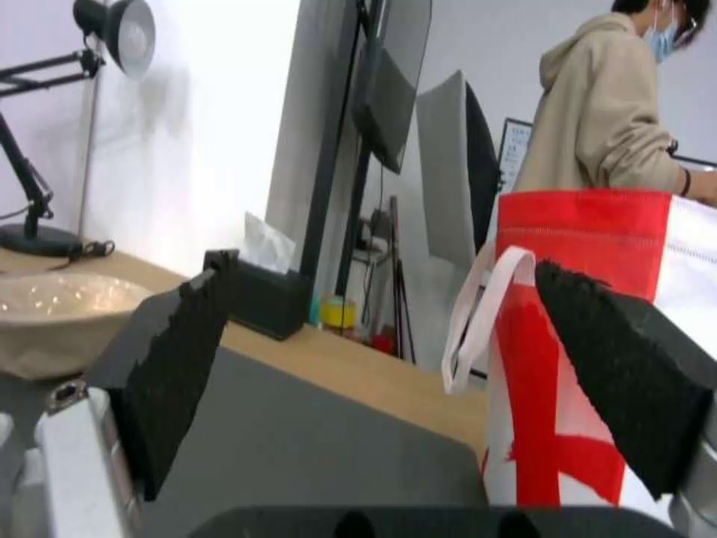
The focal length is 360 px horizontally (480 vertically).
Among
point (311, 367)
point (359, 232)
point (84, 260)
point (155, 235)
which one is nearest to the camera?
point (311, 367)

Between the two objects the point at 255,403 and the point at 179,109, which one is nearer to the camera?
the point at 255,403

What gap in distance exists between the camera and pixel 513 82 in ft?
9.473

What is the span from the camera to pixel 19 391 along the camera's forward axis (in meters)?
0.409

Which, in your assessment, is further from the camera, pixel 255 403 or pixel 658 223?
pixel 255 403

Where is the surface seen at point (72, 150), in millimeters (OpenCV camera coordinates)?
(-772, -243, 966)

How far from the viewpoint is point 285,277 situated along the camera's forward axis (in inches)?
30.00

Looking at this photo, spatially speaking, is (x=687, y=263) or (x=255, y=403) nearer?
(x=687, y=263)

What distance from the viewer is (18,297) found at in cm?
45.5

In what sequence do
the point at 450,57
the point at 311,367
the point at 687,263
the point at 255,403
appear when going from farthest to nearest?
1. the point at 450,57
2. the point at 311,367
3. the point at 255,403
4. the point at 687,263

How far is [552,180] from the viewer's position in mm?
1097

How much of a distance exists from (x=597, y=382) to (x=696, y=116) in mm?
3623

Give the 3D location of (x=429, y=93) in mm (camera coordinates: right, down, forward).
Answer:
(366, -692, 1871)

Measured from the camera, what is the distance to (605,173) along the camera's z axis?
98.0 centimetres

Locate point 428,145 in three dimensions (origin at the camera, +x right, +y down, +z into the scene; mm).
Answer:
(377, -508, 1951)

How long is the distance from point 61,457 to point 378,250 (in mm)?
2244

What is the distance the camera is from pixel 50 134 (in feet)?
3.142

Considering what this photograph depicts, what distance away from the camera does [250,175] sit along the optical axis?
91.2 cm

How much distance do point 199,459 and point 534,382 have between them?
1.125 ft

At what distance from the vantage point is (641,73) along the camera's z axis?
0.957 m

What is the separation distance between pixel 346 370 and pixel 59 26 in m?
1.040

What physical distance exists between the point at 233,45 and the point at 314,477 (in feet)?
2.689

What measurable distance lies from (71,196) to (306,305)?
707 mm
